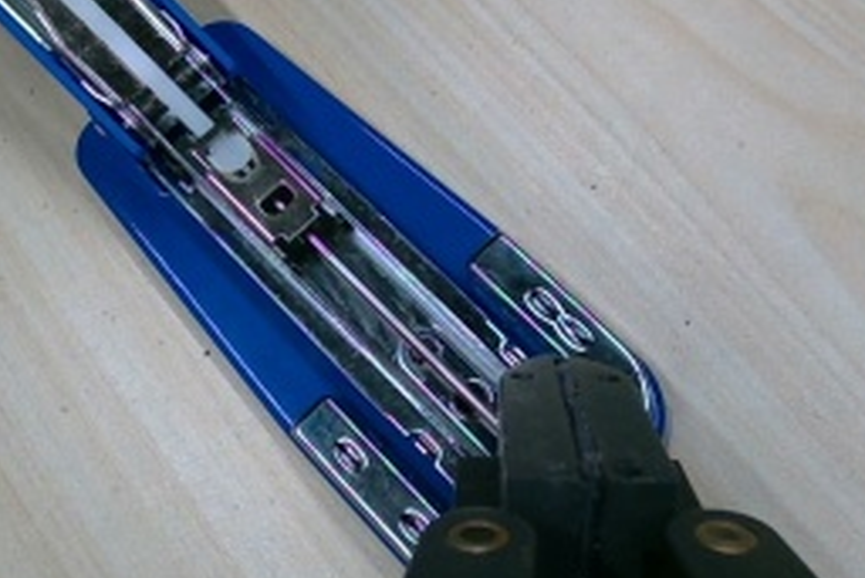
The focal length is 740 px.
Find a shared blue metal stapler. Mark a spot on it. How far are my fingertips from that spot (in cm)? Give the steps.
Where the fingertips would meet: at (553, 417), depth ~ 11.2 cm
Shared blue metal stapler: at (369, 302), depth ~ 13.8 cm
Forward = object depth - fingertip depth = 13.8 - 11.2 = 2.6 cm
Right of the fingertips ~ -3.2 cm
Down from the fingertips ~ -2.0 cm
Total distance = sqrt(forward**2 + right**2 + down**2) = sqrt(2.6**2 + (-3.2)**2 + (-2.0)**2) = 4.6 cm
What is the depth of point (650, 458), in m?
0.079
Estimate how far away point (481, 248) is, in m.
0.141
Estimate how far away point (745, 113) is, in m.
0.157
